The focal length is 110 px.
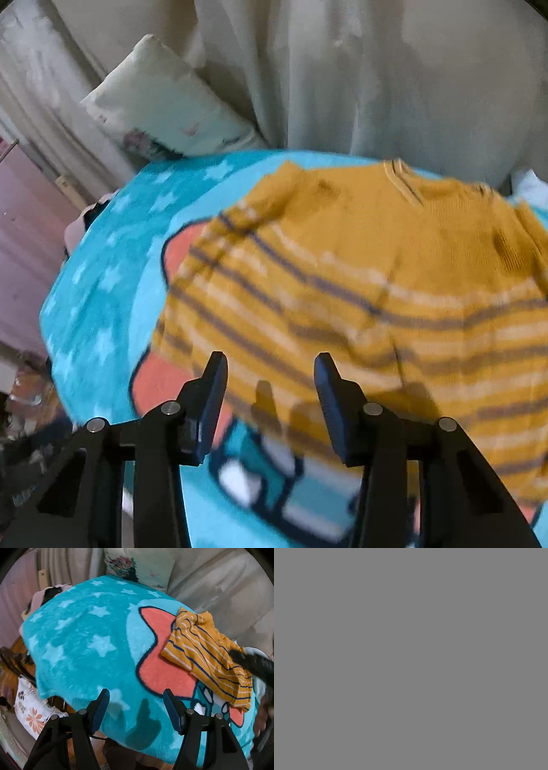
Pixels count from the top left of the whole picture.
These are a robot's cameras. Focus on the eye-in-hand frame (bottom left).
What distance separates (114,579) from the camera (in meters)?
0.380

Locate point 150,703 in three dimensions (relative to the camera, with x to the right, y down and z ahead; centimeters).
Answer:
(2.5, 7.3, 17.5)

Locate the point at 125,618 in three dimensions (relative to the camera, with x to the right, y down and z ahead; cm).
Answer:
(-2.8, -11.5, 25.9)

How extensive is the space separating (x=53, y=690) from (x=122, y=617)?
0.782 feet

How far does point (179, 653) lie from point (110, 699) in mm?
166

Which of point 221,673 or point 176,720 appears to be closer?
point 176,720

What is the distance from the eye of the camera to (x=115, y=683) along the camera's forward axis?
0.586 feet

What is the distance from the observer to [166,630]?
0.895ft

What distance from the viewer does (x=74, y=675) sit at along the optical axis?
0.548 ft

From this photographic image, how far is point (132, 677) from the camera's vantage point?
19.1cm

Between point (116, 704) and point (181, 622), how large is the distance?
0.250 meters

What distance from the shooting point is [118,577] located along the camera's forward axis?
0.397 m

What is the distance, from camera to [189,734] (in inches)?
1.87

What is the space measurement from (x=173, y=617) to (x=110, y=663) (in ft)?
0.840

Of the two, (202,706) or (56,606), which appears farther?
(56,606)

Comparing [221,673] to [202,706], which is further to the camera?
[221,673]

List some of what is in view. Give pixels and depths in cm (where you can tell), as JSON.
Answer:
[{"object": "turquoise star blanket", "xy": [82, 644], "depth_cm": 19.9}, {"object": "floral pillow", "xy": [138, 570]}, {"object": "mustard-yellow striped small garment", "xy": [209, 654], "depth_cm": 24.1}, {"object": "floral cushion", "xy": [31, 712]}]

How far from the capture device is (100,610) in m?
0.256
